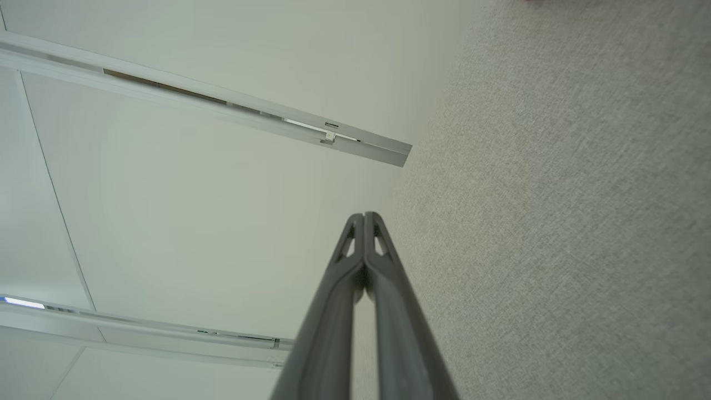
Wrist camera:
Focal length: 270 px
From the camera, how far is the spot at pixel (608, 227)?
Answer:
It's about 13.9cm away.
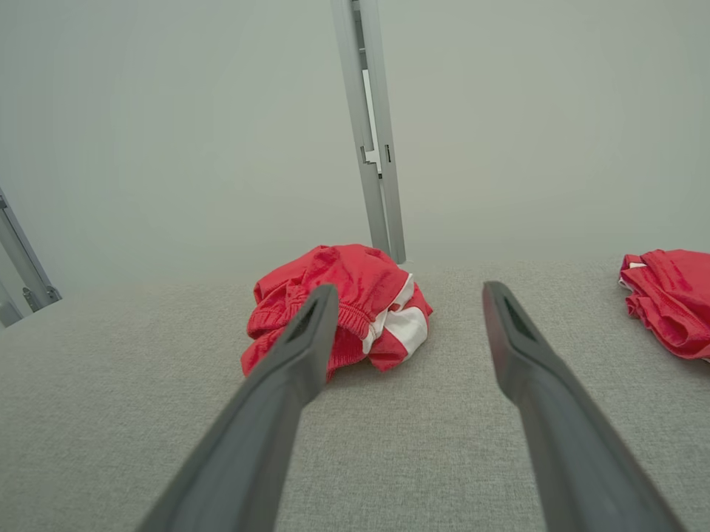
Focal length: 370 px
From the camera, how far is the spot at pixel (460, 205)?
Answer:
It's about 75.1cm away.
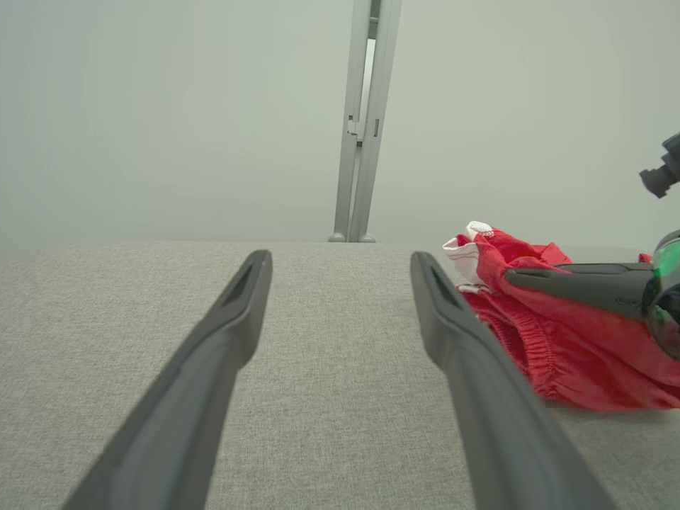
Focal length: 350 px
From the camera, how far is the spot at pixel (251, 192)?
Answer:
It's about 73.3cm away.
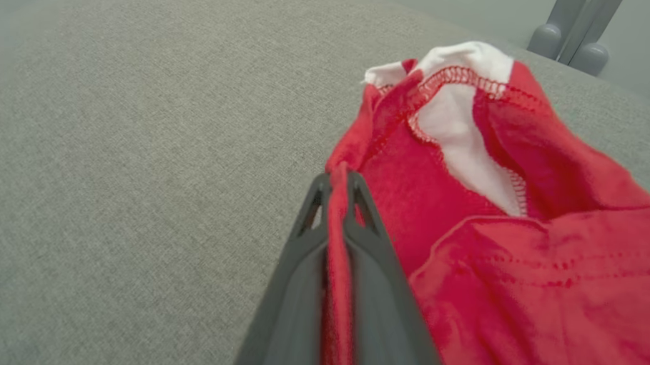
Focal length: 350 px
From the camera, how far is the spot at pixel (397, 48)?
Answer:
It's about 28.6cm away.
